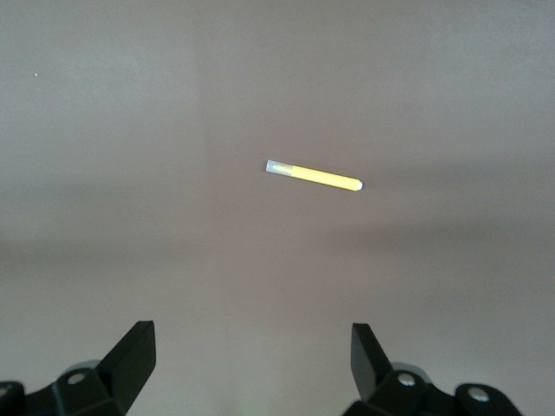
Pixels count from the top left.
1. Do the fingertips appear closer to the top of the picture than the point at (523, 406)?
Yes.
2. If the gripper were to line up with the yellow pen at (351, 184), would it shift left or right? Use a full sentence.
In this image, the yellow pen at (351, 184) sits on the gripper's right.
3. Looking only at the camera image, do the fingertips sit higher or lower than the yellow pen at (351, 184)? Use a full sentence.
In the camera image, the fingertips appear lower than the yellow pen at (351, 184).
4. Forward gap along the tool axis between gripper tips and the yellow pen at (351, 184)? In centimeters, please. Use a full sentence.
To be level with the yellow pen at (351, 184), the gripper must still advance 30.3 cm.
